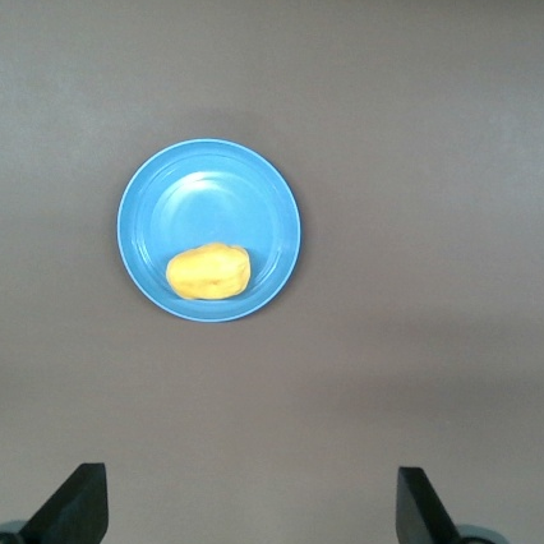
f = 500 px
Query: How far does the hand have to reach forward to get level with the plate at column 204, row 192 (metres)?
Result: Roughly 0.401 m.
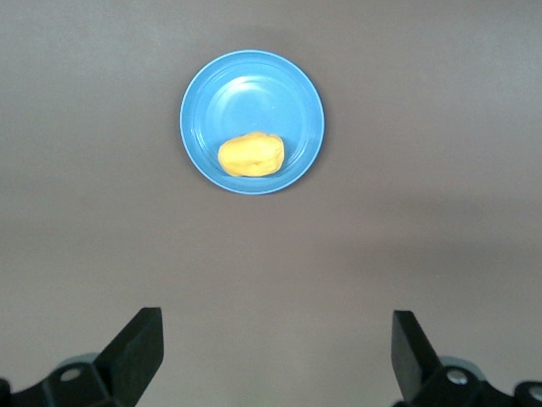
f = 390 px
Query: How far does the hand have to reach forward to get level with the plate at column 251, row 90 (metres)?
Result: Roughly 0.404 m.
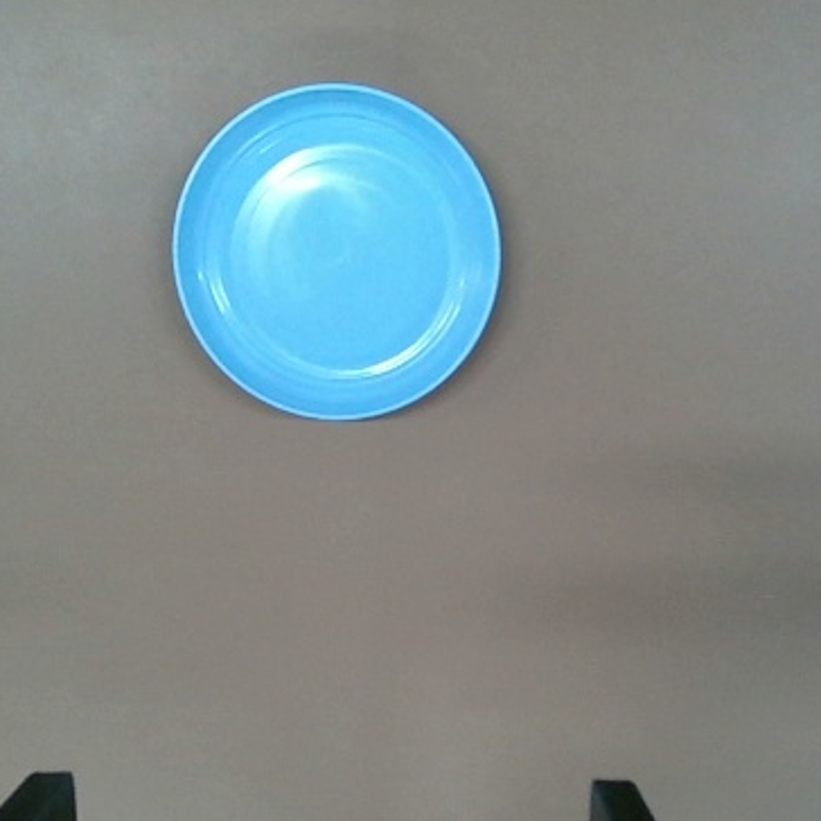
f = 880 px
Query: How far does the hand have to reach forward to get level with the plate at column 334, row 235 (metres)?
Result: Roughly 0.399 m.
